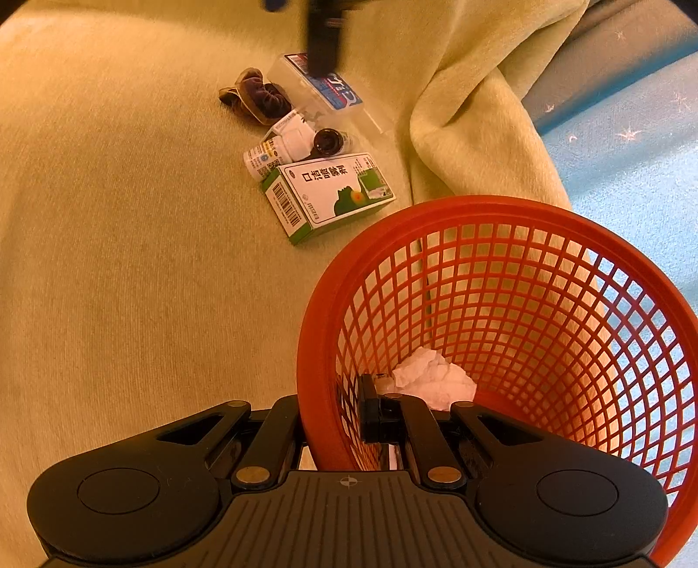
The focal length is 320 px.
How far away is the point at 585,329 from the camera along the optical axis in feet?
0.580

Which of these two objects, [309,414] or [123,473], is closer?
[123,473]

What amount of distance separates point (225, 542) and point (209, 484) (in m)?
0.016

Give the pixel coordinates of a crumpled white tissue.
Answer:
(429, 377)

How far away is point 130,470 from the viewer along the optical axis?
53mm

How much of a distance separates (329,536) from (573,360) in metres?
0.211

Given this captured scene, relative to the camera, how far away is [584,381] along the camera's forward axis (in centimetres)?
18.0

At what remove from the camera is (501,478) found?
54 millimetres

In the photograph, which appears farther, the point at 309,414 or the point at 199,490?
the point at 309,414

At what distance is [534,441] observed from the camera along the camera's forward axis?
0.215ft

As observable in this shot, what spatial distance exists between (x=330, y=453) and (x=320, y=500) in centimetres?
3.0

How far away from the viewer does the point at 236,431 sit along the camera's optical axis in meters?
0.077

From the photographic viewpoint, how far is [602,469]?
50 mm

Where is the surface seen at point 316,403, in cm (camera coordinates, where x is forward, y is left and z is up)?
(9.2, 1.0, -2.7)

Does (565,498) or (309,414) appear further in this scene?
(309,414)

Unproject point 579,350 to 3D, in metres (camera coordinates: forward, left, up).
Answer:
(0.182, -0.155, -0.029)

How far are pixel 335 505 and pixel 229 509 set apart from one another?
1.9 centimetres

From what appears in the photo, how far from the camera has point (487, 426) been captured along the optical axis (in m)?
0.077
